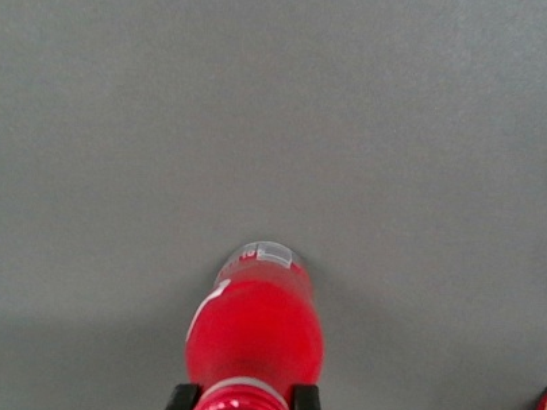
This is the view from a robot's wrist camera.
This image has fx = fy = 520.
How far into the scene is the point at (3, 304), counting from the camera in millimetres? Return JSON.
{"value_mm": 301}
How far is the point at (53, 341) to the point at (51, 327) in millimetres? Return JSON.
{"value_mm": 9}
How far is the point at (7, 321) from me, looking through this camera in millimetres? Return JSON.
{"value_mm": 302}
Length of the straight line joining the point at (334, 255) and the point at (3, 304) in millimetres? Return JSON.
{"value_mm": 197}
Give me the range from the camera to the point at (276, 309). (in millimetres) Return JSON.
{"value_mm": 191}
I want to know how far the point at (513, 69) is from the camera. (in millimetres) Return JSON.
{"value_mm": 299}
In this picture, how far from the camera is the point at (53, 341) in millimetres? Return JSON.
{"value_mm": 303}
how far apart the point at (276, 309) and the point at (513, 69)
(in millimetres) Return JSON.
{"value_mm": 208}
